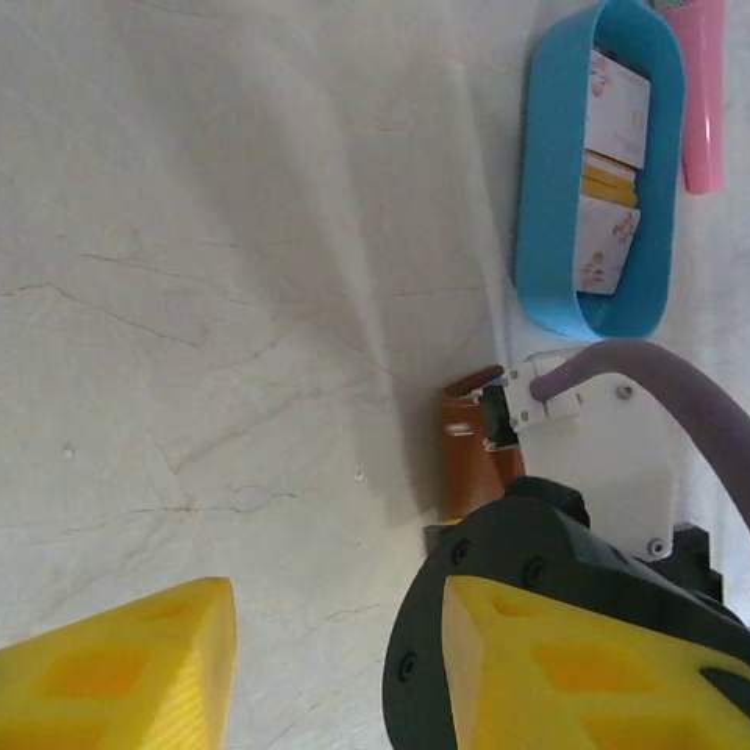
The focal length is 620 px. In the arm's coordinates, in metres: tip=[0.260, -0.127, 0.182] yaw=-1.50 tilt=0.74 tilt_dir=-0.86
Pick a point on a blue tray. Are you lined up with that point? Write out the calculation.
Blue tray: pixel (621, 27)
Where the gripper would land if it went straight down: (72, 461)
Offset right in the image ≈ 0.292 m
Offset up in the image ≈ 0.226 m
Image right, in the arm's axes = (cos(yaw), sin(yaw)) = (cos(-1.50), sin(-1.50)) = (0.071, -0.997)
Image up, in the arm's axes = (-sin(yaw), cos(yaw)) = (0.997, 0.071)
Move = offset right × image right + offset up × image up = 0.292 × (0.071, -0.997) + 0.226 × (0.997, 0.071) = (0.246, -0.275) m
Target = tip + move = (0.260, -0.127) + (0.246, -0.275) = (0.506, -0.402) m
Distance to move = √(0.246² + (-0.275)²) = 0.369 m
Lined up (within 0.02 m)? 0.369 ≥ 0.02, so no
